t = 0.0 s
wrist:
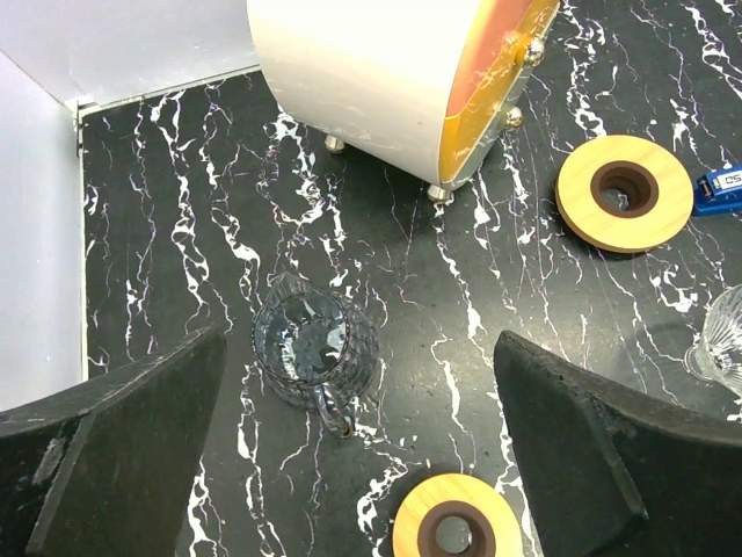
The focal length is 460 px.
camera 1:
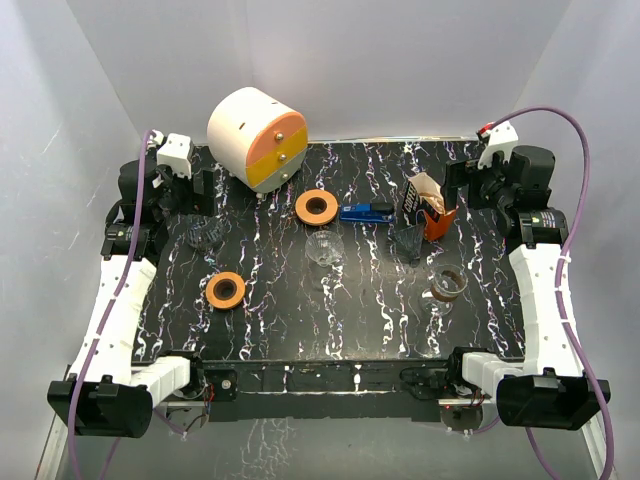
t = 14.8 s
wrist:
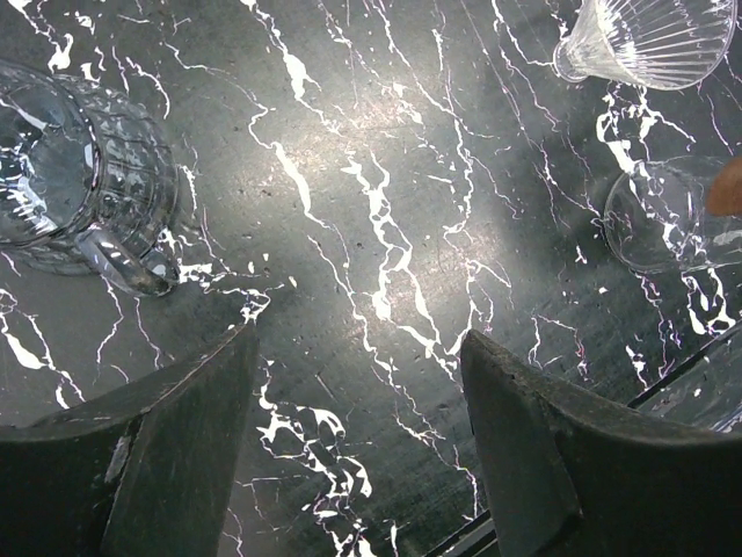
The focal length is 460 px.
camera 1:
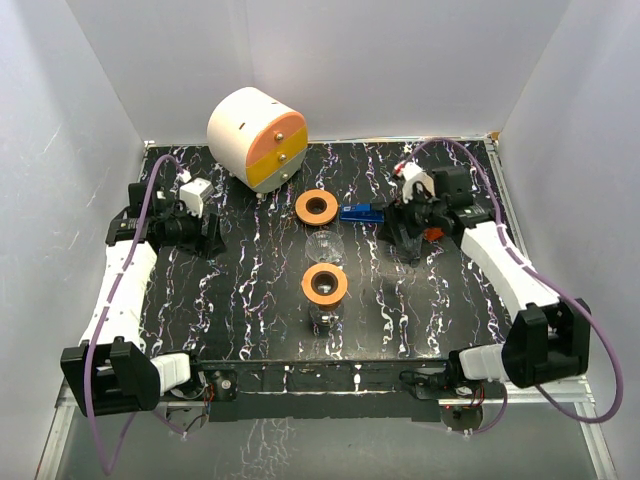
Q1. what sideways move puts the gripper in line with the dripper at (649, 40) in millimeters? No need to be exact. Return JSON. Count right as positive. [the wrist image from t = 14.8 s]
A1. {"right_mm": 215}

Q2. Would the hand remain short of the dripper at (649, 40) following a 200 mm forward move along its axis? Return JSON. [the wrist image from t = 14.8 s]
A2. {"value": true}

